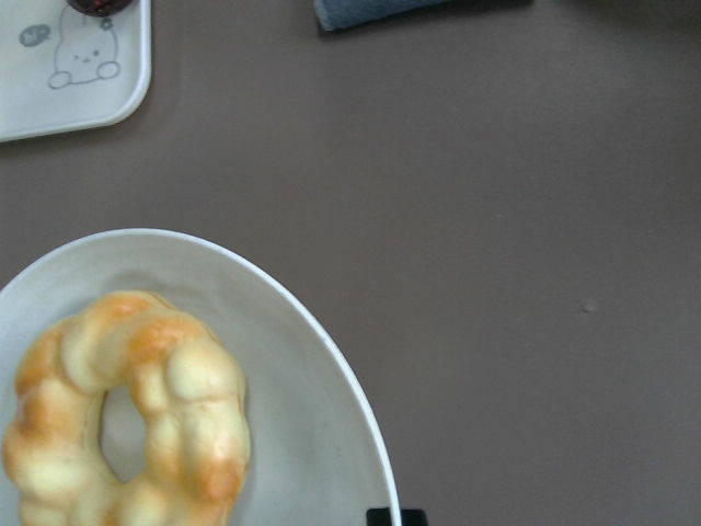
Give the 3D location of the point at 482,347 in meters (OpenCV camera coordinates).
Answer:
(0.069, 0.045, 0.266)

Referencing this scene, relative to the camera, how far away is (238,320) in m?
0.19

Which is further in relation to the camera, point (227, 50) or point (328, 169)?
point (227, 50)

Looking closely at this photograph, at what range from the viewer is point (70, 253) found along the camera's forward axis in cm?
18.7

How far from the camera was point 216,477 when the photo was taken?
0.17 m

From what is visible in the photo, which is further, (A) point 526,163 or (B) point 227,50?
(B) point 227,50

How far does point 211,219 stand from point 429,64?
0.514 feet

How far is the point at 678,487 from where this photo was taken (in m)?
0.24

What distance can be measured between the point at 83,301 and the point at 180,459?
0.245 ft

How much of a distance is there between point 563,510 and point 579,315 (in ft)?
0.32

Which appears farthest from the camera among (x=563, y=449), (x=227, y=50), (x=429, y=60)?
(x=227, y=50)

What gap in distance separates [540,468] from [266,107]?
0.25 meters

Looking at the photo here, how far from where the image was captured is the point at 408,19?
0.947 ft

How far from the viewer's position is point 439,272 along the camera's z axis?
274 mm

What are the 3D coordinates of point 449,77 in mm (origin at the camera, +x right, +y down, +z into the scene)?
(54, -102, 280)

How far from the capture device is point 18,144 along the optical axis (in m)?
0.35

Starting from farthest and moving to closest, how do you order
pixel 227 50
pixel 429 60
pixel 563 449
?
pixel 227 50 → pixel 429 60 → pixel 563 449

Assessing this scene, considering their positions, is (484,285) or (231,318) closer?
(231,318)

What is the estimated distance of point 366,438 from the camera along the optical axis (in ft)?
0.56

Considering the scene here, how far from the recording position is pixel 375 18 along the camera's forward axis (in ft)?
0.95

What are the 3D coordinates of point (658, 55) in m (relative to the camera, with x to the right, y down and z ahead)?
(0.153, -0.103, 0.252)

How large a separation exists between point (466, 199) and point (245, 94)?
0.487 feet

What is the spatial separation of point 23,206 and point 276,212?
0.612ft
